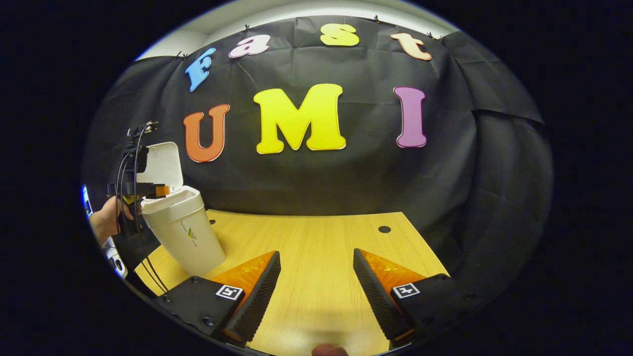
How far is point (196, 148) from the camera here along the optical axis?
22.51 inches

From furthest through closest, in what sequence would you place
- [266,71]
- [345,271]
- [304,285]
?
1. [266,71]
2. [345,271]
3. [304,285]

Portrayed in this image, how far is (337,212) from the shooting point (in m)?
0.71

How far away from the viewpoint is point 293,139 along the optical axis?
0.56 m

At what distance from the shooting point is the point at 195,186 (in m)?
0.64

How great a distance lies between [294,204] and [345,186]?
23.7cm

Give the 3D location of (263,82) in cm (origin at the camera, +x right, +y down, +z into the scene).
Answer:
(-21.5, -46.0, 49.5)

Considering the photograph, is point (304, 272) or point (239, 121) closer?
point (304, 272)

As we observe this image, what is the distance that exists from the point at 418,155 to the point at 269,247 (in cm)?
71.6

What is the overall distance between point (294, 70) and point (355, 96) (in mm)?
277

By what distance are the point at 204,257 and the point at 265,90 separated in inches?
27.39

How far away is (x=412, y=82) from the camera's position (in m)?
0.47

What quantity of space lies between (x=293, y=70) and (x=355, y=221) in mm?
775

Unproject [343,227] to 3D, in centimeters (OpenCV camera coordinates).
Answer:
(11.2, 20.9, 62.7)

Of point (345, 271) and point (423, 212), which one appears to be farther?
point (423, 212)

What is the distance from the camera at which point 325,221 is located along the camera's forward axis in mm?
678

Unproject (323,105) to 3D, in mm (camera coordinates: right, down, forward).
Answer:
(23, -316, 511)

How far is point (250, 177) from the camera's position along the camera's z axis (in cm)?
62.8

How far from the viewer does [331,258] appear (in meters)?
0.46

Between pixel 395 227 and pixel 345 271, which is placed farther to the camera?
pixel 395 227

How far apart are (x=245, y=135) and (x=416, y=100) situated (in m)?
0.73

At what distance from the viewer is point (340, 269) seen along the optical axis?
406 mm

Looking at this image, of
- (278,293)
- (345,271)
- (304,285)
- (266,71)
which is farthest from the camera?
(266,71)
